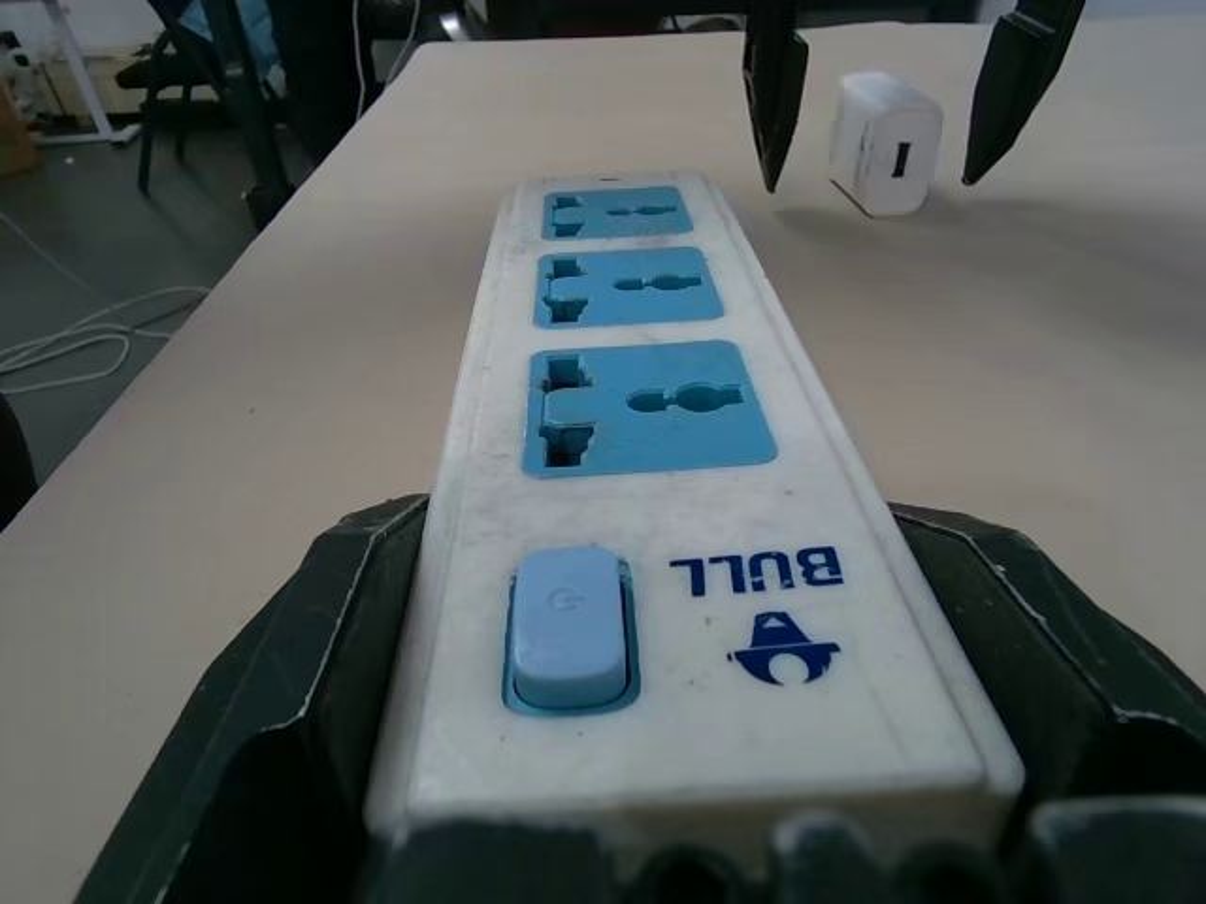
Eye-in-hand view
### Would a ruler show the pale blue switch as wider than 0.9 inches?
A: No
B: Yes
A

